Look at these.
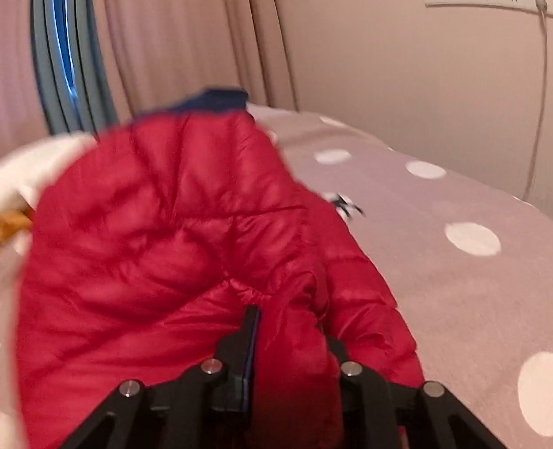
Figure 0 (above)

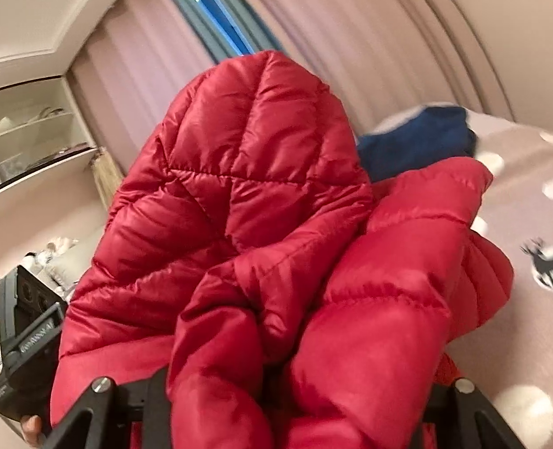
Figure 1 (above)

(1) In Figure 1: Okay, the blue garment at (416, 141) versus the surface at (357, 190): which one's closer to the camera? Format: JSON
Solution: {"value": "surface at (357, 190)"}
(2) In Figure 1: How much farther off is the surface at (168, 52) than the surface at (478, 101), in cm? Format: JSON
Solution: {"value_cm": 34.0}
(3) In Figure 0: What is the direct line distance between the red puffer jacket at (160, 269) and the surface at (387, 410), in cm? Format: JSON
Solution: {"value_cm": 13.0}
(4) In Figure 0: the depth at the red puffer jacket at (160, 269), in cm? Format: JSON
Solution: {"value_cm": 14.0}
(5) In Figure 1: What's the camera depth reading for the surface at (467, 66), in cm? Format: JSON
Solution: {"value_cm": 88.5}
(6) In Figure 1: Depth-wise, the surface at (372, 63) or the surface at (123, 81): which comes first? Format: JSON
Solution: {"value": "surface at (372, 63)"}
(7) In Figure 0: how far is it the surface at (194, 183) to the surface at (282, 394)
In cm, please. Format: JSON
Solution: {"value_cm": 11.9}
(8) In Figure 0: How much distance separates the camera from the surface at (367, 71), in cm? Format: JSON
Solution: {"value_cm": 89.8}
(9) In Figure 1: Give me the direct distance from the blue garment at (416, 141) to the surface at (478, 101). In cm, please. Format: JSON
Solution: {"value_cm": 93.0}
